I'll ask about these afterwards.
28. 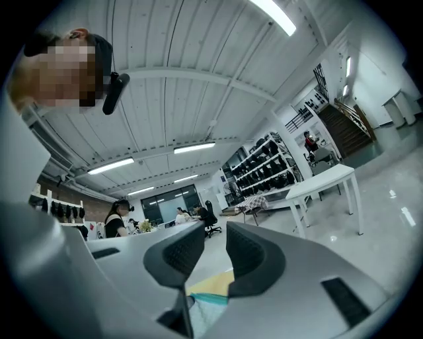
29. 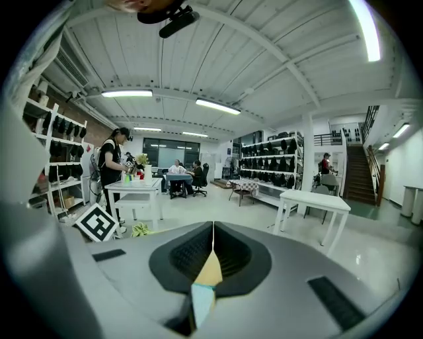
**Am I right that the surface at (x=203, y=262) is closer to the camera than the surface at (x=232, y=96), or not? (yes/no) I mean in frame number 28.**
yes

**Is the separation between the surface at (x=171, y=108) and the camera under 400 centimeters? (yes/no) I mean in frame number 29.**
yes

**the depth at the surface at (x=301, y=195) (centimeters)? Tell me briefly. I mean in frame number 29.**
Close to 99 centimeters.

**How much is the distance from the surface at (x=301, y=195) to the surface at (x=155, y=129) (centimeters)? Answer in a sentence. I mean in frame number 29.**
It's about 514 centimeters.

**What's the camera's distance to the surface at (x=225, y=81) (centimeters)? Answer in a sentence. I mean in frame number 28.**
I'd estimate 134 centimeters.

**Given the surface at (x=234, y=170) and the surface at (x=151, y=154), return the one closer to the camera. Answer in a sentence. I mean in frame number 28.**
Pretty sure it's the surface at (x=151, y=154).

